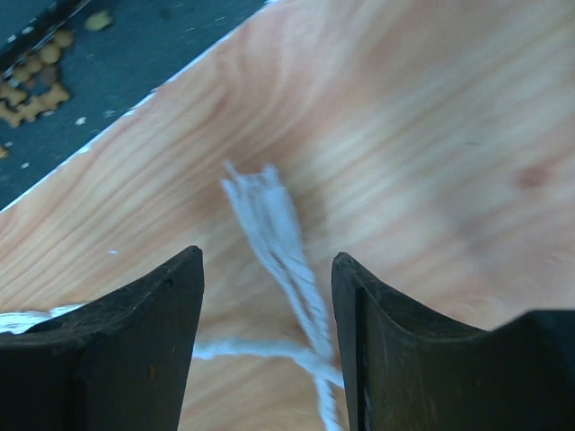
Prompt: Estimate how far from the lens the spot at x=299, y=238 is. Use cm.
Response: 16.2 centimetres

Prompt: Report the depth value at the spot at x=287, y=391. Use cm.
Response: 19.5 centimetres

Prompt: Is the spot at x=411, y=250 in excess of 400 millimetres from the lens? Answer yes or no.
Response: No

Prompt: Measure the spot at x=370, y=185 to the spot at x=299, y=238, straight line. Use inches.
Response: 1.4 inches

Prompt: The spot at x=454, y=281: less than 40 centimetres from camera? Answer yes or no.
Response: Yes

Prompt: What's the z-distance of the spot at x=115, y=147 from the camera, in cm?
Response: 14.1 centimetres

